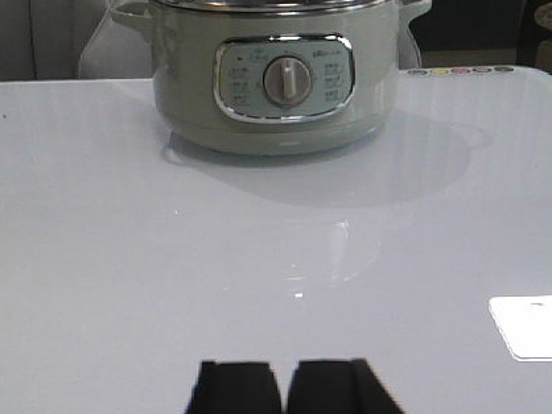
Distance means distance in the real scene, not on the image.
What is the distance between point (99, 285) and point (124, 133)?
0.938 feet

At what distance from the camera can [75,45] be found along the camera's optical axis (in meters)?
1.401

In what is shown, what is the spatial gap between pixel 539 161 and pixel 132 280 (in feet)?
1.270

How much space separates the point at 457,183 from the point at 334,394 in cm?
48.8

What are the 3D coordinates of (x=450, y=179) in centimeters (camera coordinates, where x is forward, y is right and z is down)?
(57.3, 15.4, -2.4)

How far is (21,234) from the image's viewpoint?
0.508m

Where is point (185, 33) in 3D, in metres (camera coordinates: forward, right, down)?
(0.567, -0.078, -0.149)

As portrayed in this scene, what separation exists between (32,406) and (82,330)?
0.212 ft

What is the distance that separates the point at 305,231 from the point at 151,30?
0.254 metres

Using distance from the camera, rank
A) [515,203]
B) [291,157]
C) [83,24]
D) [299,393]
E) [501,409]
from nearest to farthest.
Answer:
1. [299,393]
2. [501,409]
3. [515,203]
4. [291,157]
5. [83,24]

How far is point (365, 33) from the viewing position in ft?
1.880

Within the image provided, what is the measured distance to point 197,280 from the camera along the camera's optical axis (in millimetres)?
444

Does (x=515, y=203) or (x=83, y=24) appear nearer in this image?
(x=515, y=203)

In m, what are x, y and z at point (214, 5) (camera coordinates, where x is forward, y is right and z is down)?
(0.547, -0.051, -0.166)

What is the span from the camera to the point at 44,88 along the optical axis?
0.834 metres

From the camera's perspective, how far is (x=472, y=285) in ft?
1.400

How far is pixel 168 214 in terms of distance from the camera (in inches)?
20.91

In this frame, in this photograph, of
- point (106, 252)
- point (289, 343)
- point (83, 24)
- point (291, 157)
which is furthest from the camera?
point (83, 24)

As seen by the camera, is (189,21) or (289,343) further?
(189,21)

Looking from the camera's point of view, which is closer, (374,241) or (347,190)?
(374,241)

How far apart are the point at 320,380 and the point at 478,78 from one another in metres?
0.789

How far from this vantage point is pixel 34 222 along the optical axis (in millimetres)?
523

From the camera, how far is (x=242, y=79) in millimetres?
553
